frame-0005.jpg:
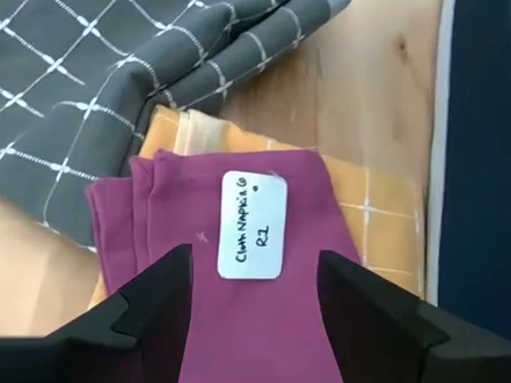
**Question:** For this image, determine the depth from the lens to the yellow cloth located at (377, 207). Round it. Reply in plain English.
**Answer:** It's about 23 cm away.

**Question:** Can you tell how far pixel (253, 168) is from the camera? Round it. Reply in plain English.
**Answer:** It's 19 cm away.

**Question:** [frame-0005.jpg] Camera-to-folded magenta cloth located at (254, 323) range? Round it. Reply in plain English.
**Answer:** The folded magenta cloth located at (254, 323) sits about 18 cm away.

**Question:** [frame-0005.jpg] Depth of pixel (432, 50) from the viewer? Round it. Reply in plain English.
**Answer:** 31 cm, roughly.

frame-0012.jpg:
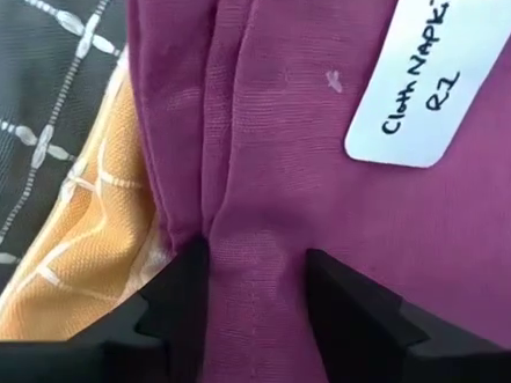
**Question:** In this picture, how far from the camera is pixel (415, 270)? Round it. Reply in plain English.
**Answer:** About 12 cm from the camera.

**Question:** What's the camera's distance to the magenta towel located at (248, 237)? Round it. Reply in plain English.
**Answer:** Looks like 10 cm.

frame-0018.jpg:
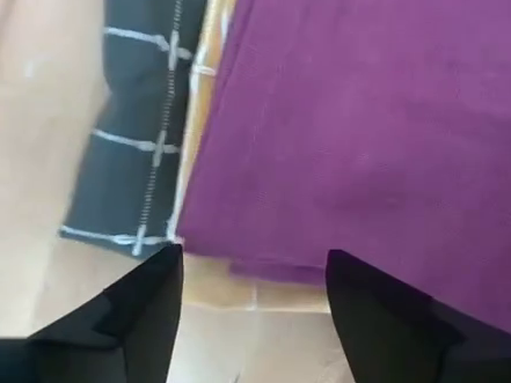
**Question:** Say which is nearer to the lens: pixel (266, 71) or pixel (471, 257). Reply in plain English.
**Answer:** Pixel (266, 71), I think.

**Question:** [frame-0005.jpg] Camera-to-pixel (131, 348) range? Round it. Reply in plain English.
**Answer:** About 5 cm from the camera.

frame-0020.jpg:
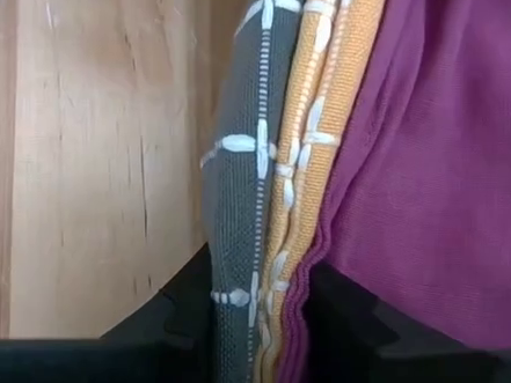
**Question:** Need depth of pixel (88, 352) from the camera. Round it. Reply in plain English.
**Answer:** 3 cm or so.

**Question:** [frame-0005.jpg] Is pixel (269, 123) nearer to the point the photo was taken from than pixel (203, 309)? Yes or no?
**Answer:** no

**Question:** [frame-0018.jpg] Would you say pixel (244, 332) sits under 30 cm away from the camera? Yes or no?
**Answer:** yes

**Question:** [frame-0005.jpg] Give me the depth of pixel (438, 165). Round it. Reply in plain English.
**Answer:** I'd estimate 26 cm.

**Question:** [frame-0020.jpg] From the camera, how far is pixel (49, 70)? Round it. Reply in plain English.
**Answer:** The depth is 10 cm.

